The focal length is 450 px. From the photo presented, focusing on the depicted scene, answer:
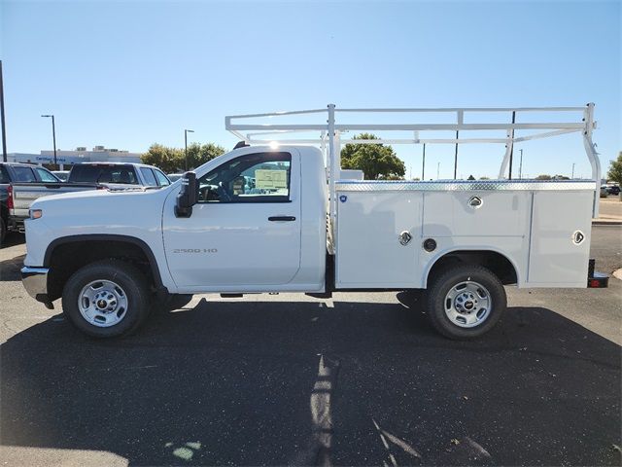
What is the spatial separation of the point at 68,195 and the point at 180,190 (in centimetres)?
126

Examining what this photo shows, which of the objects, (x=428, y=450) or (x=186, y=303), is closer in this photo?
(x=428, y=450)

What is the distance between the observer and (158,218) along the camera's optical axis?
455 cm

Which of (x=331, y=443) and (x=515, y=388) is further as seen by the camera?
(x=515, y=388)

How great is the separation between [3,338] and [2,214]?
7.30m

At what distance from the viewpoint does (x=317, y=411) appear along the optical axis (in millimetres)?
3357

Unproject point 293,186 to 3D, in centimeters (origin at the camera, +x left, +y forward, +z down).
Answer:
(19, 464, -49)

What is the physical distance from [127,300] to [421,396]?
3.07m

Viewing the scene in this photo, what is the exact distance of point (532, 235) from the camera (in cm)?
462

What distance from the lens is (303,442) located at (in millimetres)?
2965

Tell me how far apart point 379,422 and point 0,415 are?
9.12 feet

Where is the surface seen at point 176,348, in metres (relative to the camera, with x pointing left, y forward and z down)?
(1.37, 4.56, 1.18)

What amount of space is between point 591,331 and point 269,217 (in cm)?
393

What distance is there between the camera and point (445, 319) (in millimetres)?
4734

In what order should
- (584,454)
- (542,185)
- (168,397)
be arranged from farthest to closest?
1. (542,185)
2. (168,397)
3. (584,454)

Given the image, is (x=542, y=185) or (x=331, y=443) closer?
(x=331, y=443)

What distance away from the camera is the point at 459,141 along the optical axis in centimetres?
608

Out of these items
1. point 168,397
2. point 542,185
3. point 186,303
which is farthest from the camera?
point 186,303

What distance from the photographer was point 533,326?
17.5 ft

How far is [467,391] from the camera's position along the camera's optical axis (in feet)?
12.1

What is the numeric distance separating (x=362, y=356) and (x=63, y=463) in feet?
8.55

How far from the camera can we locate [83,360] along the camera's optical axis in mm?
4266

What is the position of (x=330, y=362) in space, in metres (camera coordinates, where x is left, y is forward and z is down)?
(-0.19, 4.22, 1.22)
